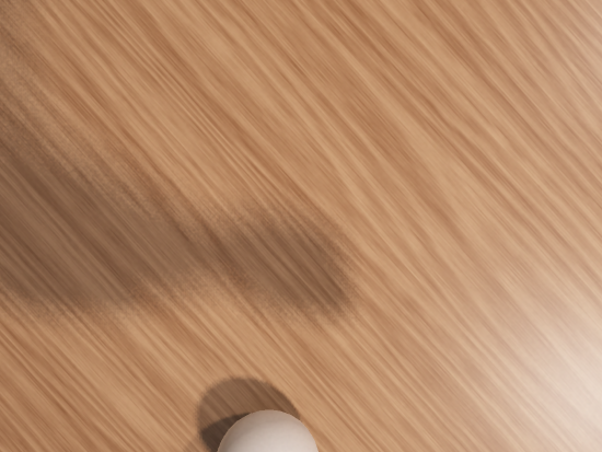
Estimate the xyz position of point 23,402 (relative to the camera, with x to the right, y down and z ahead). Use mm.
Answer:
(-118, 75, 257)

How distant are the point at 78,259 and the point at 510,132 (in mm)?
184

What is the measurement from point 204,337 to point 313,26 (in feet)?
0.440

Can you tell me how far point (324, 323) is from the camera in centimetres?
24.5

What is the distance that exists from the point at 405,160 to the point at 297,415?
114mm

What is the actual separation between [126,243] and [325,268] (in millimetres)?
83

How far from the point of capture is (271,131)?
0.244 m

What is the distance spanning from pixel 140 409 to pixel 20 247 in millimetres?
85

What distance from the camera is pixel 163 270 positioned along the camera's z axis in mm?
250

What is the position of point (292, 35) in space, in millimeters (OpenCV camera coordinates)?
(-3, -76, 242)

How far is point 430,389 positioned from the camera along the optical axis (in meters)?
0.243

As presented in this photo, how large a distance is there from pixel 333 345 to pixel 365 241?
0.147 feet

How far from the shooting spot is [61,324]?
255 millimetres

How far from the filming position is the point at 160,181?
248mm

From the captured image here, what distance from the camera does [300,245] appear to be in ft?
0.804

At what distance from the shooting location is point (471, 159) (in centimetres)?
23.8

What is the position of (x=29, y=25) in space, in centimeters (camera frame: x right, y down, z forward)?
(-11.1, -8.2, 25.0)

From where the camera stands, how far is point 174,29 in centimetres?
24.5
